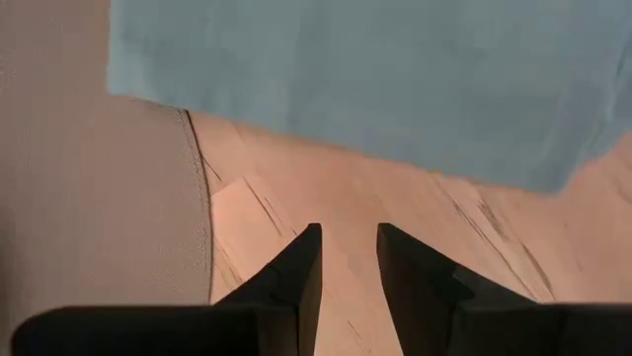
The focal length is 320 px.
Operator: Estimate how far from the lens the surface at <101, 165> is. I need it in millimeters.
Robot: 187 millimeters.
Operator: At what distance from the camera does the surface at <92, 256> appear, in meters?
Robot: 0.201 meters.
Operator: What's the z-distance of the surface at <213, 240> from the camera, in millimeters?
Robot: 178 millimeters.
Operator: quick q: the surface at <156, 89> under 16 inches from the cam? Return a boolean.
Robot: True
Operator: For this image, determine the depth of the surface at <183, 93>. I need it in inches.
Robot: 6.6 inches.
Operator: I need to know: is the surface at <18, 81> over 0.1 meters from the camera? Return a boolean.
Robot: True
